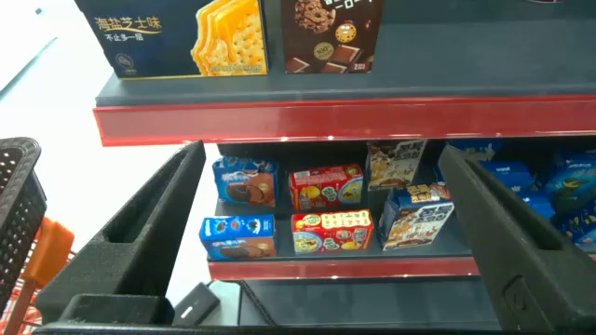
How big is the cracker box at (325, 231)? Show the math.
Real span ≈ 13.8 cm
Endpoints: (293, 234), (372, 229)
Span in the image = √((372 - 293)² + (234 - 229)²) = 79 px
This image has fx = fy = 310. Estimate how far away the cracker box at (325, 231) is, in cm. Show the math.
Depth = focal length × real span / span in the image = 310 × 13.8 / 79 = 54.2 cm
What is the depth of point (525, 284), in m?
0.077
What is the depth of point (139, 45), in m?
0.256
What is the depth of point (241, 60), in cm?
26.5
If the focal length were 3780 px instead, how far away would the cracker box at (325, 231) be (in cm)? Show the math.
Depth = focal length × real span / span in the image = 3780 × 13.8 / 79 = 660.3 cm
